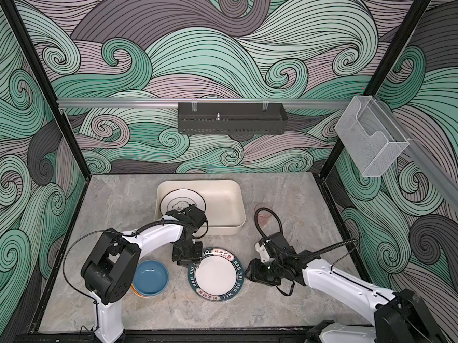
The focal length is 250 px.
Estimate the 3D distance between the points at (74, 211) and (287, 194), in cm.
100.3
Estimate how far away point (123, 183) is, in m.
1.21
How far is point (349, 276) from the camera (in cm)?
52.9
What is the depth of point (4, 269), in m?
0.74
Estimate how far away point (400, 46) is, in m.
0.82
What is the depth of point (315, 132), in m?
1.12
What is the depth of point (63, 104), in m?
0.97
